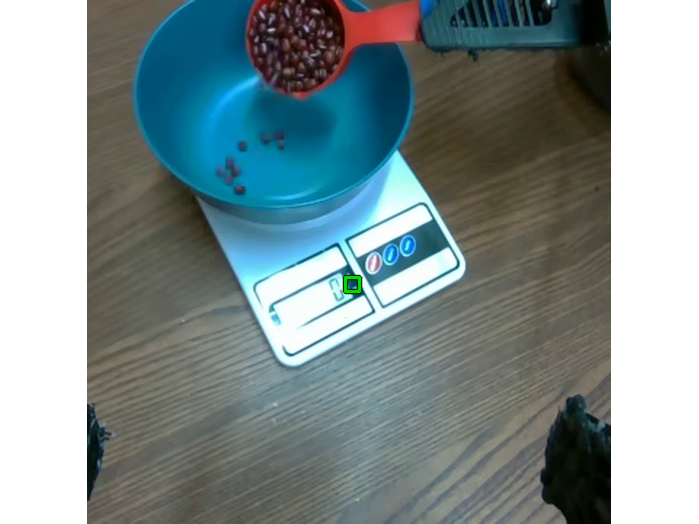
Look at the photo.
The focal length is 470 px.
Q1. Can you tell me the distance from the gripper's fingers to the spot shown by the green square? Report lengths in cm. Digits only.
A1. 23.8

